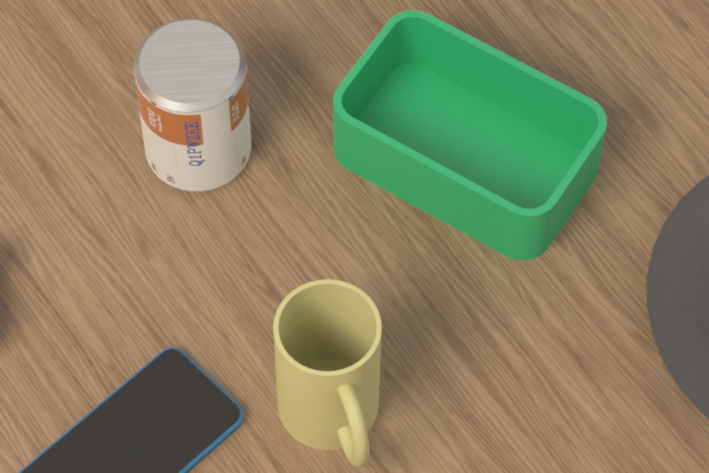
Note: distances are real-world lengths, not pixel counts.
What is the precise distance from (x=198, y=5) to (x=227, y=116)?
0.576 feet

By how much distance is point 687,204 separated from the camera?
5.039 ft

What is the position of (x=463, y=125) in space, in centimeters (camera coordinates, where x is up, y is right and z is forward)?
(7.8, 7.7, 158.4)

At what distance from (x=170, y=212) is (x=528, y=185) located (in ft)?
0.812

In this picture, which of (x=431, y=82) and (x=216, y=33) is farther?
(x=431, y=82)

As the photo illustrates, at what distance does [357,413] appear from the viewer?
137.5 centimetres

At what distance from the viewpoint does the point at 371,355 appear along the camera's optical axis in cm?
137.6

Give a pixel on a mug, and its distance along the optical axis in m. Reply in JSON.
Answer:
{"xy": [327, 343], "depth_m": 1.472}

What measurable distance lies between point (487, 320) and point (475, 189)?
0.296 ft

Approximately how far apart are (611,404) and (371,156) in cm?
23.4

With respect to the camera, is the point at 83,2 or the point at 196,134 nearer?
the point at 196,134

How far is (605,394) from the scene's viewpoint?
1.486m

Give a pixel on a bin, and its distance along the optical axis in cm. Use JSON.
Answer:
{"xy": [467, 134], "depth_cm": 158.1}

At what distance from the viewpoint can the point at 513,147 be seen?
1.576 metres

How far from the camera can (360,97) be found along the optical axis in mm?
1568

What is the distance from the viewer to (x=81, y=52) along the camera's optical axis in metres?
1.616

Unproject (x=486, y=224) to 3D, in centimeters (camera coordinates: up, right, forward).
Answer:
(0.8, 8.9, 151.7)

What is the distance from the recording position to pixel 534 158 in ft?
5.155
